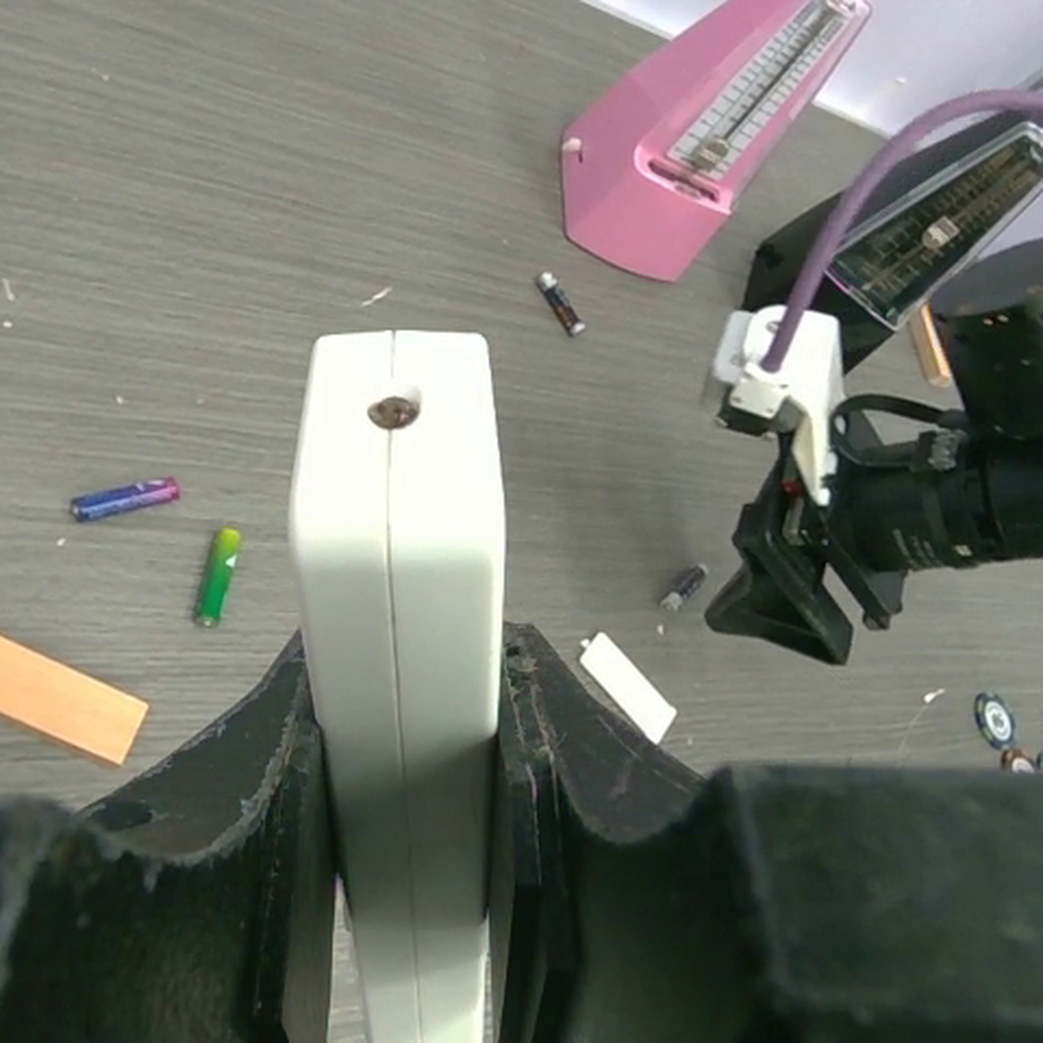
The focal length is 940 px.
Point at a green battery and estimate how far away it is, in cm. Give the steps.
Location: (224, 553)
Endpoints: (207, 624), (229, 529)
Span in pixels = √((229 − 207)² + (624 − 529)²) = 98 px
True span ≈ 4.3 cm
Depth = focal length × true span / span in pixels = 940 × 4.3 / 98 = 41.2 cm
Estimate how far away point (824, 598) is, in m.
0.428
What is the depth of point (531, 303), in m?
0.574
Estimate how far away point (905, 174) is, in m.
0.612
